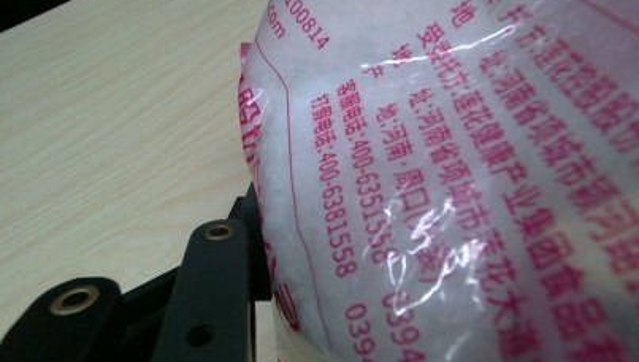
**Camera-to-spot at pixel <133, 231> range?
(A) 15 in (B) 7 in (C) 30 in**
(B) 7 in

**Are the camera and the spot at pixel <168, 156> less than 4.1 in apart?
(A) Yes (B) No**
(B) No

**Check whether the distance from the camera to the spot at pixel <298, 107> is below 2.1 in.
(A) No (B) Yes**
(A) No

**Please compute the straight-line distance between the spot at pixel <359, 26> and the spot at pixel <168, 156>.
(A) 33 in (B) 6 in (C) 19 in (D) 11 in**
(B) 6 in

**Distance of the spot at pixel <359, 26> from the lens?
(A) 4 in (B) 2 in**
(A) 4 in

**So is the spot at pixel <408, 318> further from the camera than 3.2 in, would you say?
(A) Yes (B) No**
(B) No

